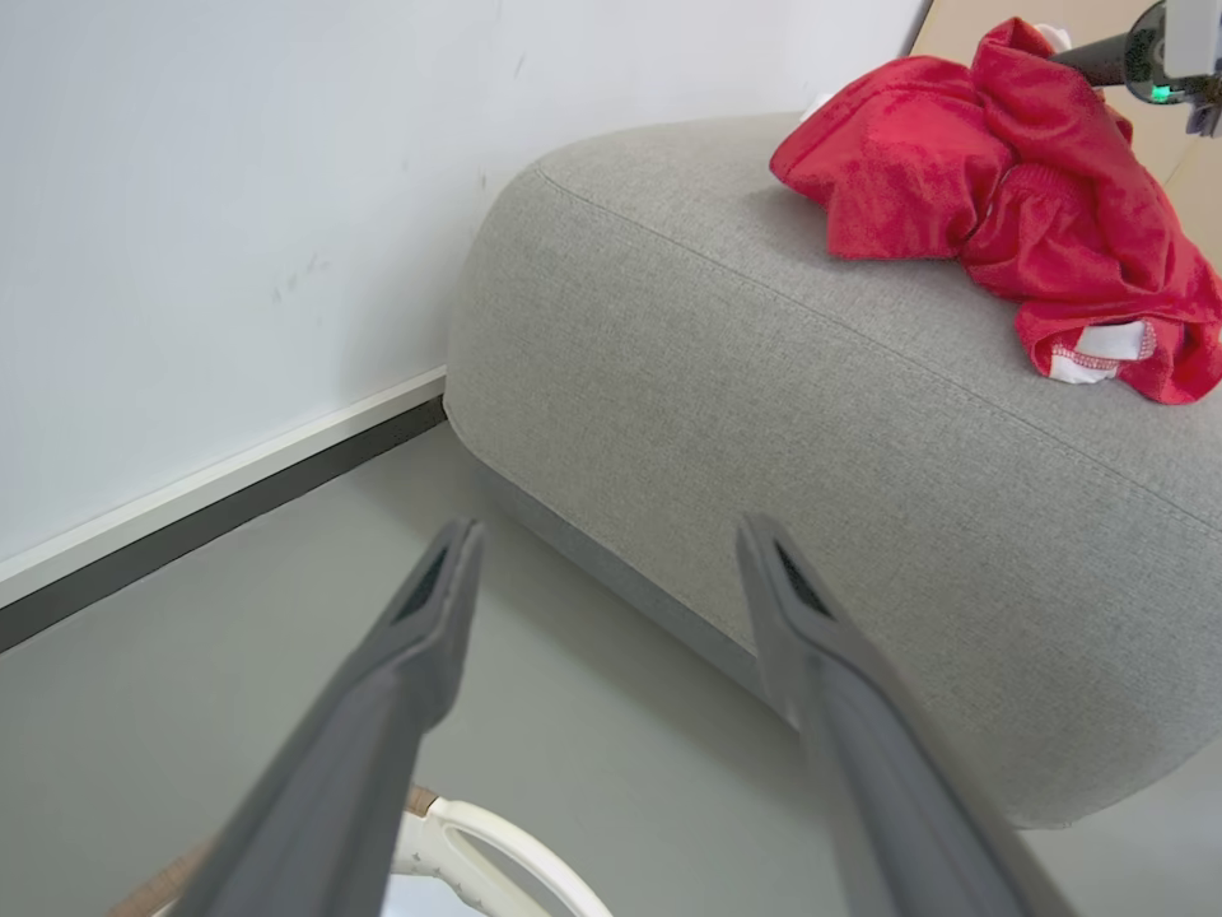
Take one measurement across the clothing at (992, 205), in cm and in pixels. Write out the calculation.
True size ≈ 20.3 cm
Edges: (891, 62), (1113, 378)
Apparent size = √((1113 - 891)² + (378 - 62)²) = 386 px
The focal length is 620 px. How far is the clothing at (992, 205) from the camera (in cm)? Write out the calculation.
Depth = focal length × true size / apparent size = 620 × 20.3 / 386 = 32.6 cm
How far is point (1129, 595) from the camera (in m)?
0.292
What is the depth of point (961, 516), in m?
0.316
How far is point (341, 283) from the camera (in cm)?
49.6
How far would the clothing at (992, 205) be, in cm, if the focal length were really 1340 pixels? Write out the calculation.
Depth = focal length × true size / apparent size = 1340 × 20.3 / 386 = 70.5 cm
